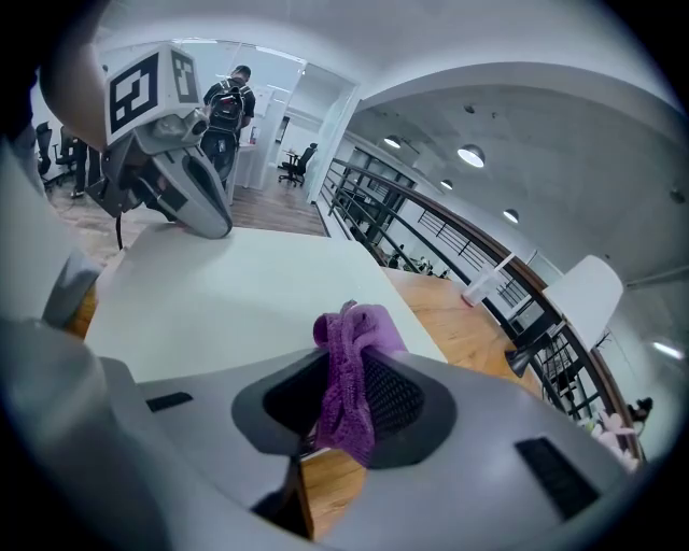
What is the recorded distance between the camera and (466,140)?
9.831 feet

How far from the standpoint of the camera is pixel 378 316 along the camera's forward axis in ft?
0.366

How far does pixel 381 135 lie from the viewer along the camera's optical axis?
454.7 centimetres

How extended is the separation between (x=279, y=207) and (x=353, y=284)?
2698mm

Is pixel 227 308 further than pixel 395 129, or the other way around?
pixel 395 129

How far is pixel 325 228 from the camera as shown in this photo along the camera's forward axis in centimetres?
237.9

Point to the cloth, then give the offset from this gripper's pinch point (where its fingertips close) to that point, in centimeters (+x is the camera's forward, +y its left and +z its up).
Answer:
(350, 377), offset (-1.5, -0.9, -1.5)

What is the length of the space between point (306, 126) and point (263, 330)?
611.0 cm

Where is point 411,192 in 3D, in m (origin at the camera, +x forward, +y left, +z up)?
(1.101, -0.481, 0.579)

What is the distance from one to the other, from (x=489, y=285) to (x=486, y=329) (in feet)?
0.464

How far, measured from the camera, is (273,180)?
352.4 cm

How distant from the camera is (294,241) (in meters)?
0.221

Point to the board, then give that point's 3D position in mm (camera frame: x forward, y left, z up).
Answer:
[237, 291], at (124, 94, -18)

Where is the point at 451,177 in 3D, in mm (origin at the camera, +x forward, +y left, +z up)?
(5277, -4124, 3670)

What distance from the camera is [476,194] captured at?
15.458 ft

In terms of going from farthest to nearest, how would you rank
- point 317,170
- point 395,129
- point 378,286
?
point 395,129 > point 317,170 > point 378,286

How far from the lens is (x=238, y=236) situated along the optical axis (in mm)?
176

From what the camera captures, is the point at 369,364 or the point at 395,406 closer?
the point at 395,406

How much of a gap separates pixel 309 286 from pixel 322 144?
3.982 metres
